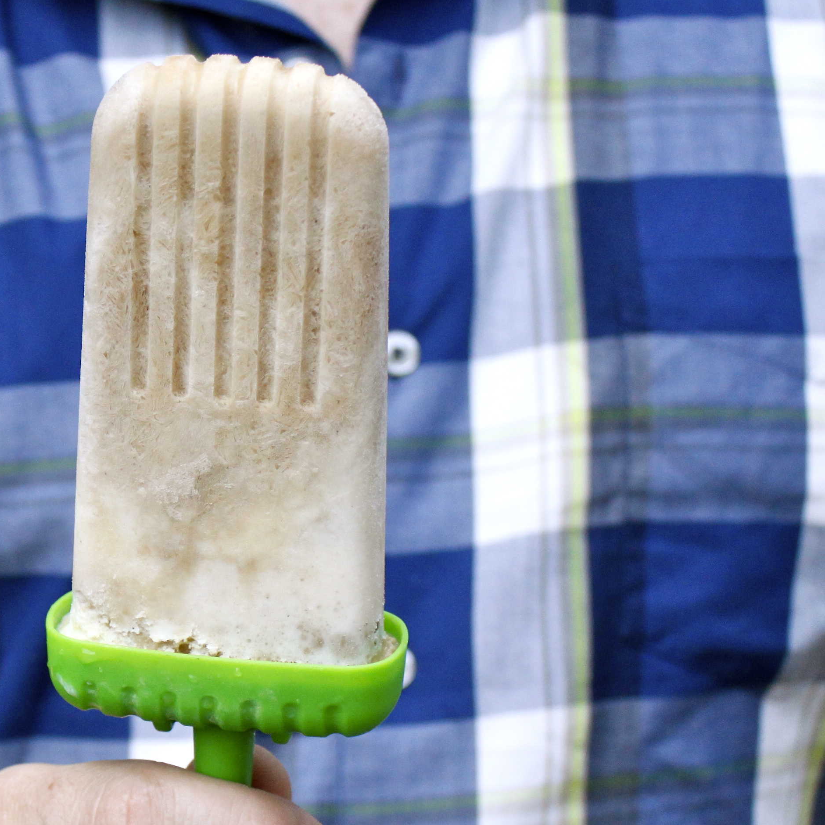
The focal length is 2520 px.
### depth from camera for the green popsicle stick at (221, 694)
47.4 cm.

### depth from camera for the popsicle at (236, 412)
46.9 cm.

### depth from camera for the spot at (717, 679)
62.6 cm.

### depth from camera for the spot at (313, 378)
46.5 cm.

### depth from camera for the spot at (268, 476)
47.0 cm.

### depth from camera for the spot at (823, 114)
63.3 cm.

